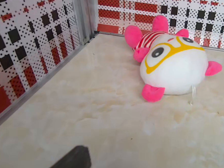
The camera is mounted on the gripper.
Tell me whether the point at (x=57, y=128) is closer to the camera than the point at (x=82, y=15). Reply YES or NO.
YES.
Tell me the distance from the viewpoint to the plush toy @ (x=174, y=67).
Depth: 25.1 centimetres.
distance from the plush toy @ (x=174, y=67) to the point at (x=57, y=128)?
Just about 18.6 centimetres.
